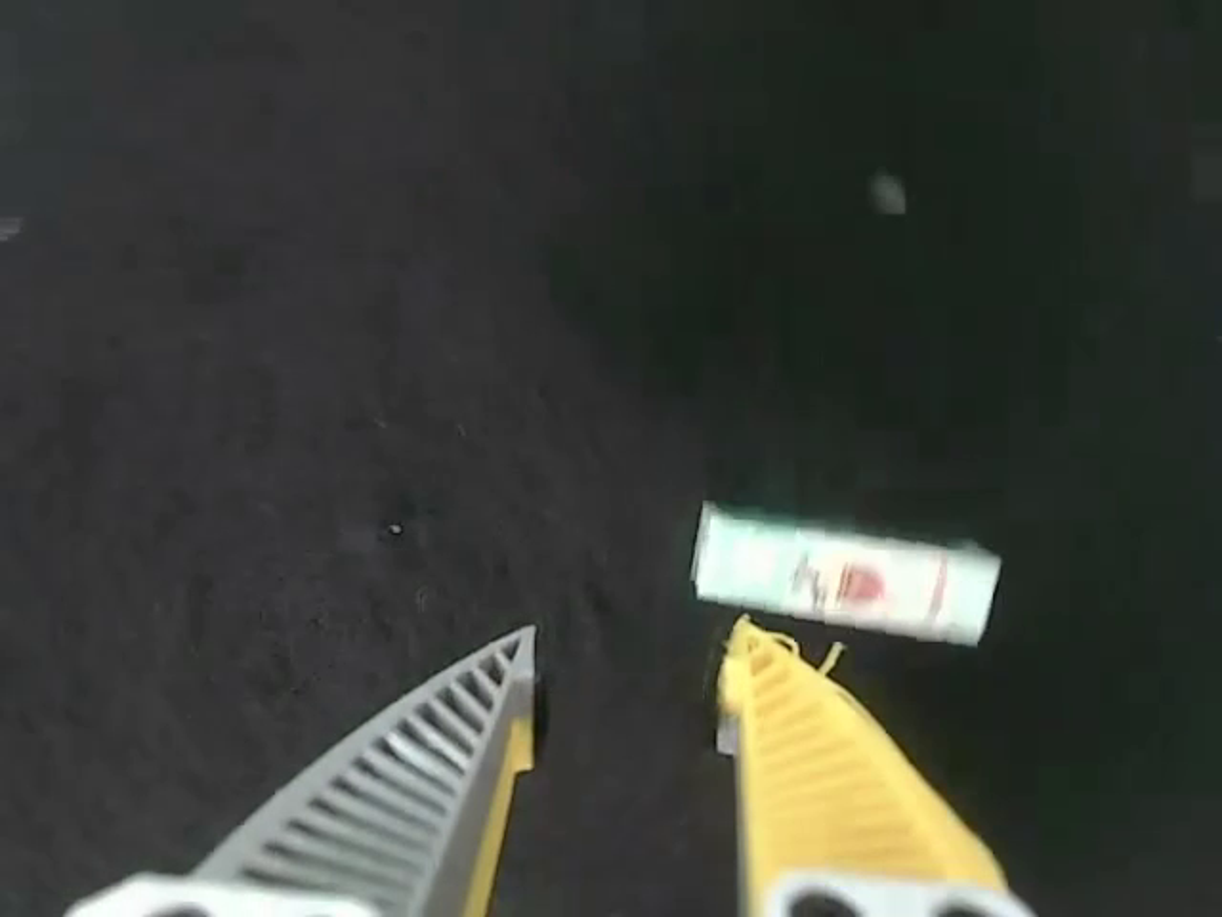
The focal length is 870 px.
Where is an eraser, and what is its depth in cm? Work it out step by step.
Location: (844, 572)
Endpoints: (693, 553), (991, 599)
Size in pixels = √((991 - 693)² + (599 - 553)²) = 302 px
Physical size ≈ 6.9 cm
Distance = focal length × physical size / size in pixels = 870 × 6.9 / 302 = 19.9 cm
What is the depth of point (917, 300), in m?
0.188
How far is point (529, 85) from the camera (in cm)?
18.2
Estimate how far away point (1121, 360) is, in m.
0.190
